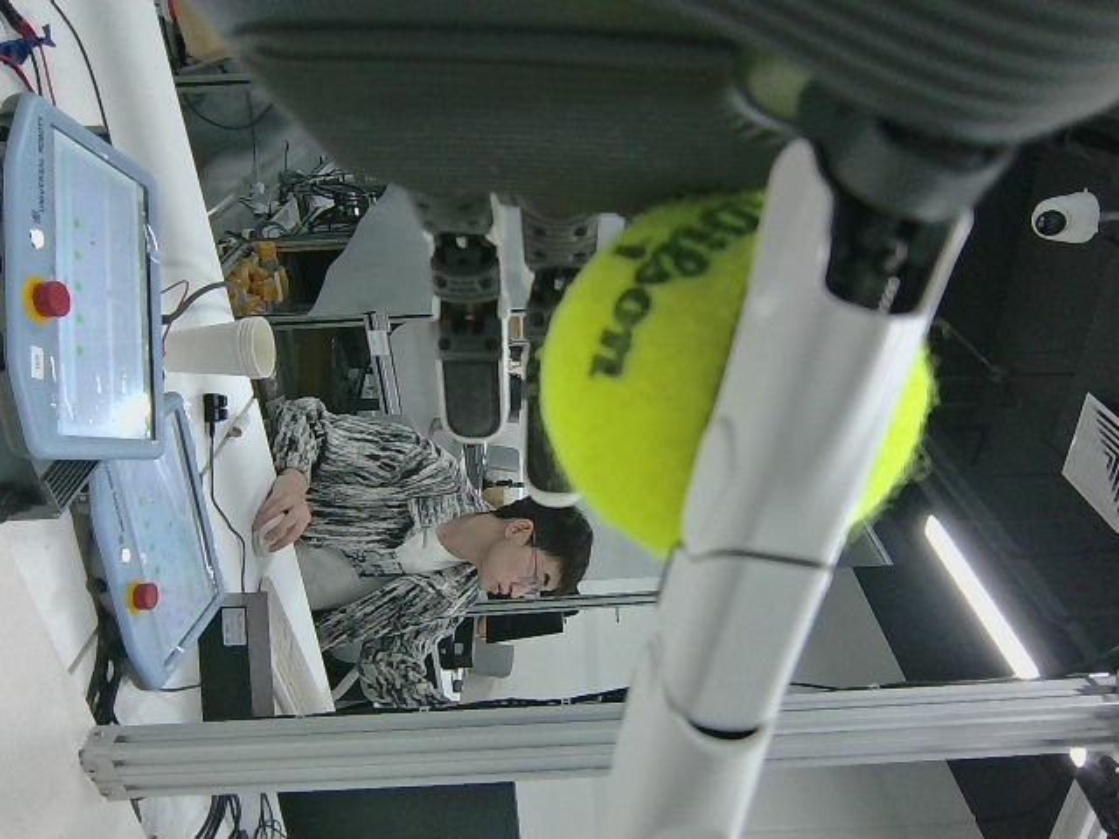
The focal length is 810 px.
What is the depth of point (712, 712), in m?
0.11
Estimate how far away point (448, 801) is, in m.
1.08
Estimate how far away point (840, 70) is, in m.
0.07
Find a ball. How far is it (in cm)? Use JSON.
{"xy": [647, 318], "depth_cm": 10.8}
